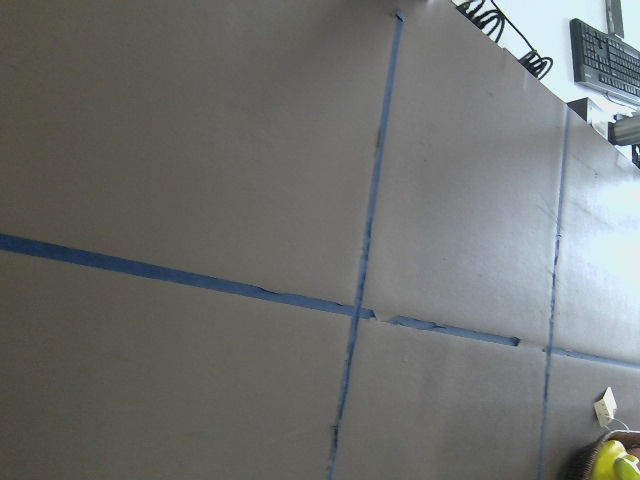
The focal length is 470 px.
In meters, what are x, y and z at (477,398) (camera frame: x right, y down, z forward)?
(0.192, 0.191, 0.570)

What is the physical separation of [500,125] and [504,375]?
1.100ft

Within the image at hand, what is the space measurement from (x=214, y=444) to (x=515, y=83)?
611mm

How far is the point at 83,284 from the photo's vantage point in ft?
1.014

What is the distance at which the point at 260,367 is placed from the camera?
1.270 ft

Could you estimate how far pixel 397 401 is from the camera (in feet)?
1.592

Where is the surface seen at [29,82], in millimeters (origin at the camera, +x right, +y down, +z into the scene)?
(-186, -103, 296)

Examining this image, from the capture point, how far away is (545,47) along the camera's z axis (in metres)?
0.931

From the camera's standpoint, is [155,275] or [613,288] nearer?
[155,275]

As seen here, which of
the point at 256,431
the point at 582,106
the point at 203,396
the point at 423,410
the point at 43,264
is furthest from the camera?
the point at 582,106

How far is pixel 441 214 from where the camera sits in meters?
0.546

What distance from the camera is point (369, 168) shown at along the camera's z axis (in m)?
0.477

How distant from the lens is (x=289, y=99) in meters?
0.420

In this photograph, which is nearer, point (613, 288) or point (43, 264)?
point (43, 264)

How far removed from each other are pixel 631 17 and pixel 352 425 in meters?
1.375

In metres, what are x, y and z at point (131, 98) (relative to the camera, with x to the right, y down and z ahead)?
(-0.136, -0.104, 0.335)

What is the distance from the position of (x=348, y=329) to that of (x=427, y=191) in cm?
19.1

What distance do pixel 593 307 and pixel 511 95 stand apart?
1.292 ft

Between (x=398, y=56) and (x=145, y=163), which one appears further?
(x=398, y=56)

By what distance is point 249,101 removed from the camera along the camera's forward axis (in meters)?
0.395

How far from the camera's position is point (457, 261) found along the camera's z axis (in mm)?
561

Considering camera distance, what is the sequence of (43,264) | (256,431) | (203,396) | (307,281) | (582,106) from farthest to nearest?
(582,106) → (307,281) → (256,431) → (203,396) → (43,264)

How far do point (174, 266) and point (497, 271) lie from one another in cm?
43.3
